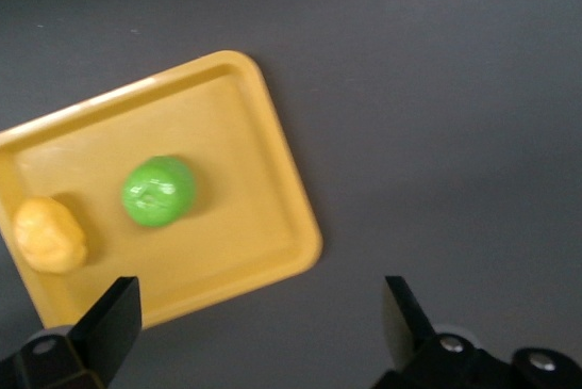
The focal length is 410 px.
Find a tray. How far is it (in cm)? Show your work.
Pixel: (248, 234)
Edge pixels: (11, 254), (288, 151)
Size in the image = √((288 - 11)² + (254 - 151)²) = 296 px
True size ≈ 32.4 cm
Depth = focal length · true size / size in the image = 410 · 32.4 / 296 = 44.9 cm
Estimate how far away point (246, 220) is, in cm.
49.4
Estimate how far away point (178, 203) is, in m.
0.43
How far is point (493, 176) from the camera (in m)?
0.50
